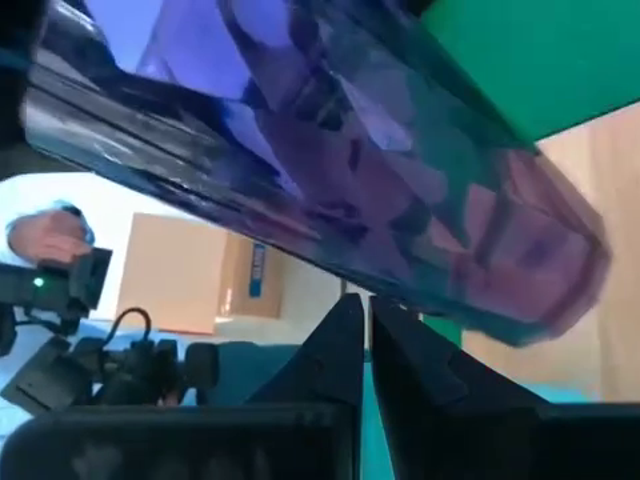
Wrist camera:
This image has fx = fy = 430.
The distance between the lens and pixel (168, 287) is 261.5 cm.
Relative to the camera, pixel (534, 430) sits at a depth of 3.8 cm.
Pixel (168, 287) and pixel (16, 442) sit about 273.5 cm from each other.
